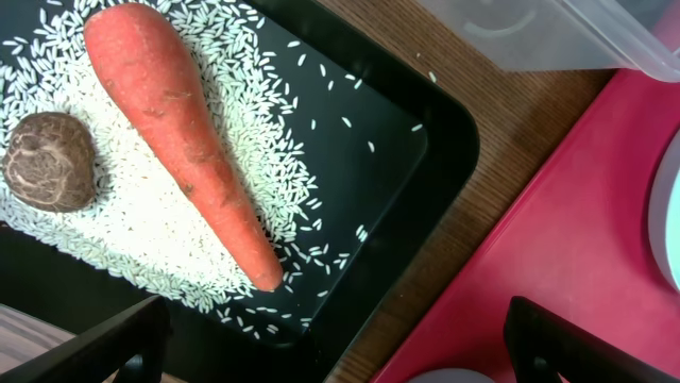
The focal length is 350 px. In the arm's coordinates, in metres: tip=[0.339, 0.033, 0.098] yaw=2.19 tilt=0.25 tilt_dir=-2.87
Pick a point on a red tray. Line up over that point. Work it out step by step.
Red tray: pixel (563, 254)
Going straight down, the gripper lands at: (322, 211)
Gap right in the picture ~ 0.155 m
Gap up in the picture ~ -0.032 m
Picture right, in the arm's axes = (cos(yaw), sin(yaw)) = (cos(2.19), sin(2.19)) = (-0.580, 0.814)
Picture up, in the arm's axes = (-sin(yaw), cos(yaw)) = (-0.814, -0.580)
Move = gap right * picture right + gap up * picture up = 0.155 * (-0.580, 0.814) + (-0.032) * (-0.814, -0.580) = (-0.064, 0.145) m
New position = tip + move = (0.339, 0.033) + (-0.064, 0.145) = (0.275, 0.178) m
Length of the move = sqrt((-0.064)**2 + 0.145**2) = 0.158 m
Lined up before moving (within 0.02 m)? 0.158 >= 0.02, so no
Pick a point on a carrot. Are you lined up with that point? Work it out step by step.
Carrot: pixel (142, 63)
Going straight down, the gripper lands at: (322, 211)
Gap right in the picture ~ -0.073 m
Gap up in the picture ~ 0.073 m
Picture right, in the arm's axes = (cos(yaw), sin(yaw)) = (cos(2.19), sin(2.19)) = (-0.580, 0.814)
Picture up, in the arm's axes = (-sin(yaw), cos(yaw)) = (-0.814, -0.580)
Move = gap right * picture right + gap up * picture up = -0.073 * (-0.580, 0.814) + 0.073 * (-0.814, -0.580) = (-0.017, -0.102) m
New position = tip + move = (0.339, 0.033) + (-0.017, -0.102) = (0.322, -0.069) m
Length of the move = sqrt((-0.017)**2 + (-0.102)**2) = 0.103 m
Lined up (within 0.02 m)? 0.103 >= 0.02, so no
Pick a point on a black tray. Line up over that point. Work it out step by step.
Black tray: pixel (53, 287)
Going straight down, the gripper lands at: (322, 211)
Gap right in the picture ~ -0.138 m
Gap up in the picture ~ -0.033 m
Picture right, in the arm's axes = (cos(yaw), sin(yaw)) = (cos(2.19), sin(2.19)) = (-0.580, 0.814)
Picture up, in the arm's axes = (-sin(yaw), cos(yaw)) = (-0.814, -0.580)
Move = gap right * picture right + gap up * picture up = -0.138 * (-0.580, 0.814) + (-0.033) * (-0.814, -0.580) = (0.107, -0.093) m
New position = tip + move = (0.339, 0.033) + (0.107, -0.093) = (0.446, -0.060) m
Length of the move = sqrt(0.107**2 + (-0.093)**2) = 0.142 m
Lined up before moving (within 0.02 m)? 0.142 >= 0.02, so no
